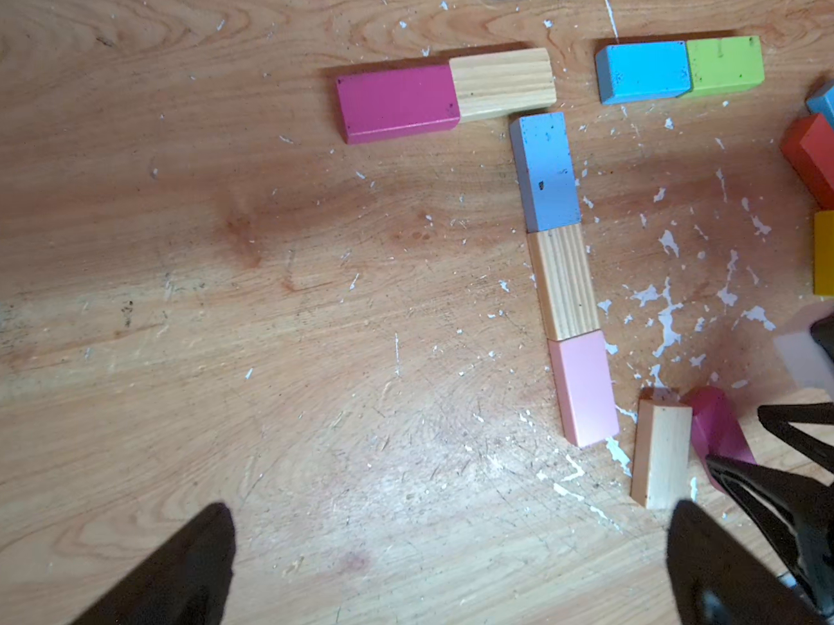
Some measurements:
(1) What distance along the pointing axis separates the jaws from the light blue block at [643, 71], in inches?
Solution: About 8.9 in.
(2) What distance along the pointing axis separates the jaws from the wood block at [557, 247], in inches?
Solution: About 6.5 in.
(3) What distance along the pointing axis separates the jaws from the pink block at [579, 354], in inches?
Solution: About 5.6 in.
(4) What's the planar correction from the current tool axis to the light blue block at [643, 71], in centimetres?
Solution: 11.7 cm to the right; 7.5 cm up.
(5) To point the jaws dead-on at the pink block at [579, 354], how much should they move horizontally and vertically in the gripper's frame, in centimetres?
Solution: 7.4 cm to the right; 6.1 cm down.
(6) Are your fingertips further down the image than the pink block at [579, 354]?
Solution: Yes.
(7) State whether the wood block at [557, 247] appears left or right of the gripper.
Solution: Right.
